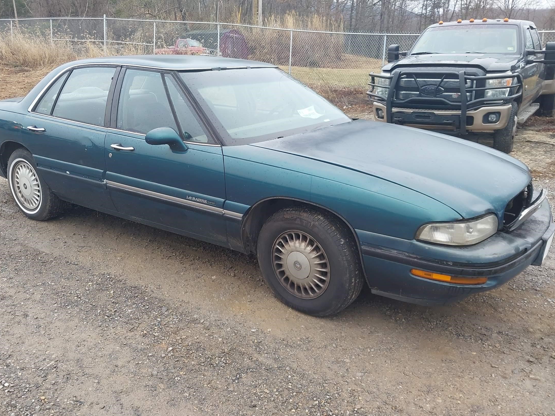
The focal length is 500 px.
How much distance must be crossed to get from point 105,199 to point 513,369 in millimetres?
3152

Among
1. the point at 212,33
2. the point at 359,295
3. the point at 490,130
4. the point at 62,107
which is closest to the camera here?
the point at 359,295

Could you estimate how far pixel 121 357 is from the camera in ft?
9.31

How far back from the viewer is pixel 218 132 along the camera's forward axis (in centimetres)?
346

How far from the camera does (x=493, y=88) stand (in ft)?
22.5

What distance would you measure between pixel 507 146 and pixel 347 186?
538 centimetres

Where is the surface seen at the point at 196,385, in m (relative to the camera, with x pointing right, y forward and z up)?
(-0.42, 2.63, -0.92)

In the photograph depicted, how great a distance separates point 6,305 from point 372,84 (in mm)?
6235

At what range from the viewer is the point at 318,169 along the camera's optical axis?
3.04 meters

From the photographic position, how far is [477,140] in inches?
320

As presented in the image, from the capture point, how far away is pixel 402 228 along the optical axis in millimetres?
2770

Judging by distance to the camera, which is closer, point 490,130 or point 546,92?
point 490,130

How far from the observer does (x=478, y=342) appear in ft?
10.0

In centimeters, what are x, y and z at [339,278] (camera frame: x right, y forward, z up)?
(37, 302, -42)

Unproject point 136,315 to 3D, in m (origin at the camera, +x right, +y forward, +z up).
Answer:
(-0.92, 3.27, -0.70)

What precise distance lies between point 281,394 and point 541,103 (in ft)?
32.0

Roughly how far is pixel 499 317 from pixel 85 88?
3.69m

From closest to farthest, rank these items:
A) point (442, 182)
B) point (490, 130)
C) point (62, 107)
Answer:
1. point (442, 182)
2. point (62, 107)
3. point (490, 130)

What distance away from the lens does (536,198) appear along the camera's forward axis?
349cm

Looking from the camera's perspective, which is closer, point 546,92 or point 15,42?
point 546,92

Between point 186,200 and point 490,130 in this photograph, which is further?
point 490,130

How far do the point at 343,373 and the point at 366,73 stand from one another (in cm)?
1531

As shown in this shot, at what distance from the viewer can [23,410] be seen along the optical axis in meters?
2.41
